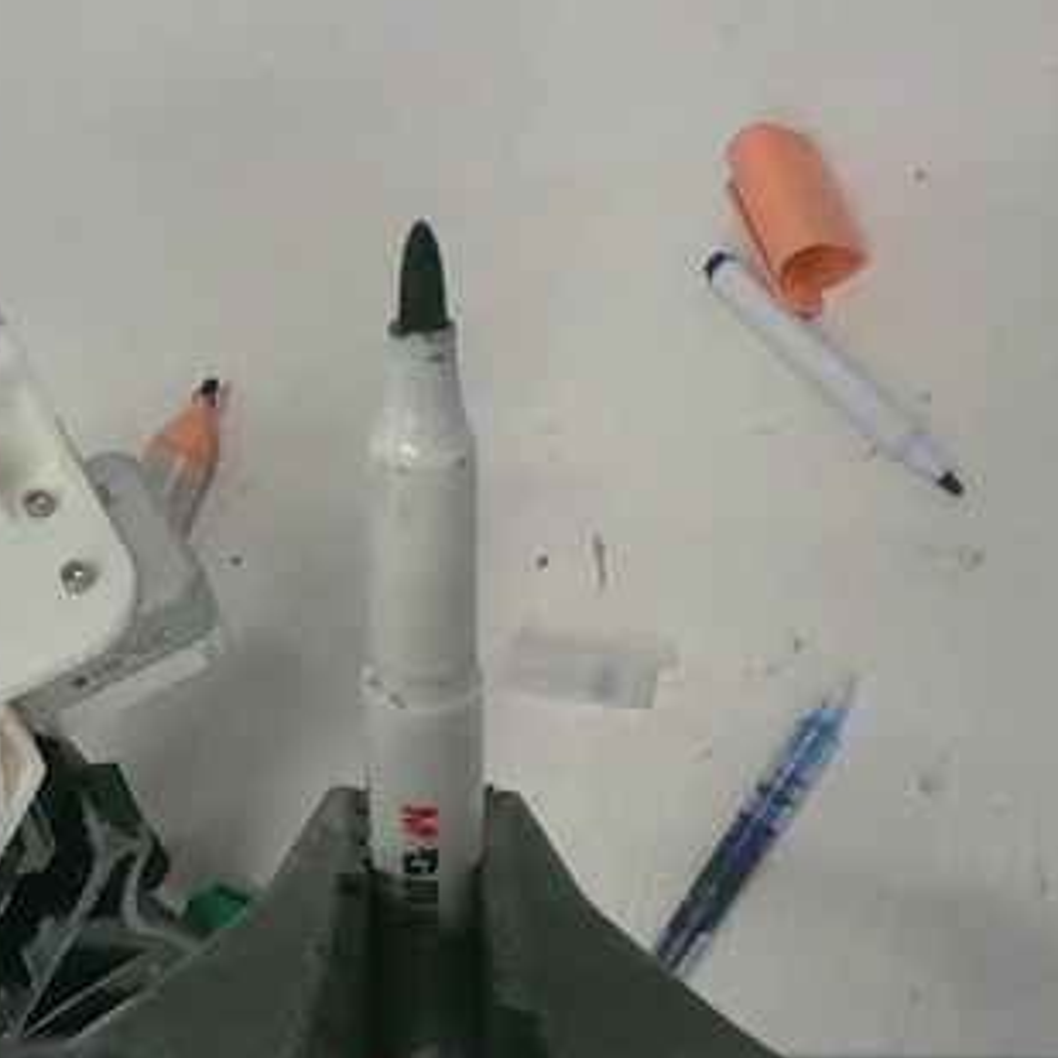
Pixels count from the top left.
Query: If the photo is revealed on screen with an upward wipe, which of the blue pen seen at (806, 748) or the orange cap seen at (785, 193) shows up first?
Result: the blue pen
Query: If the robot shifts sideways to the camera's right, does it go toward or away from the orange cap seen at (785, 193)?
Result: toward
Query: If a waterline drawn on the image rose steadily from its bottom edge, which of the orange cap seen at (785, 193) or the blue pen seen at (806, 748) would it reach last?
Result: the orange cap
